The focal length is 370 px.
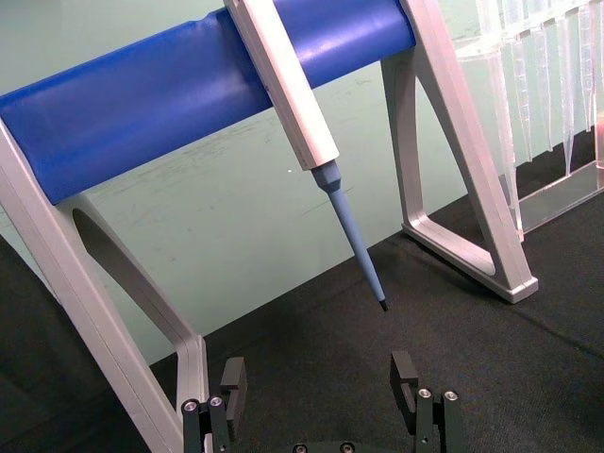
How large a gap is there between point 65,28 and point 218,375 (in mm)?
528

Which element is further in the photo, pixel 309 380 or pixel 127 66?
pixel 309 380

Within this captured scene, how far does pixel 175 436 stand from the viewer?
0.252 meters

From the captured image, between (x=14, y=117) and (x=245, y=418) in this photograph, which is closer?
(x=14, y=117)

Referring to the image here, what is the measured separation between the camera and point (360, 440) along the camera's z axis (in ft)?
0.824

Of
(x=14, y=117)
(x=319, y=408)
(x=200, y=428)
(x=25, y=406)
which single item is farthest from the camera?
(x=25, y=406)

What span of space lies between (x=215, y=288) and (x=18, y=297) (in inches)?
12.31

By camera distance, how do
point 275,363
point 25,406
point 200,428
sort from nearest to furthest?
point 200,428
point 275,363
point 25,406

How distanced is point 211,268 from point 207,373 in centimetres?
36.8

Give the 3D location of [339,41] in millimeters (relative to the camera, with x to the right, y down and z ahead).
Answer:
(23, -117, 243)

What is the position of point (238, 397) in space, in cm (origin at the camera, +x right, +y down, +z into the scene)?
(-2.8, 7.5, 15.8)

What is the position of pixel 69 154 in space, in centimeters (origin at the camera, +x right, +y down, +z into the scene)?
(-14.5, -4.1, 22.9)

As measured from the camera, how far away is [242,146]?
26.13 inches

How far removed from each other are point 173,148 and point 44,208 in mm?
84

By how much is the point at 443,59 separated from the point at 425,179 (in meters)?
0.585

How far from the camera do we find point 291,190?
725 mm

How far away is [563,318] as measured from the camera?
0.278m

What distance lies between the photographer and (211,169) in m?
0.658

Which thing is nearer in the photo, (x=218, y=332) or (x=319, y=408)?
(x=319, y=408)

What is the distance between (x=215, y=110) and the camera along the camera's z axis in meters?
0.239

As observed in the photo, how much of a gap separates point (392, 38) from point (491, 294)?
0.225 meters

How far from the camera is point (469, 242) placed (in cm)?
36.8

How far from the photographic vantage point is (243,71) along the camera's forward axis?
0.773 feet
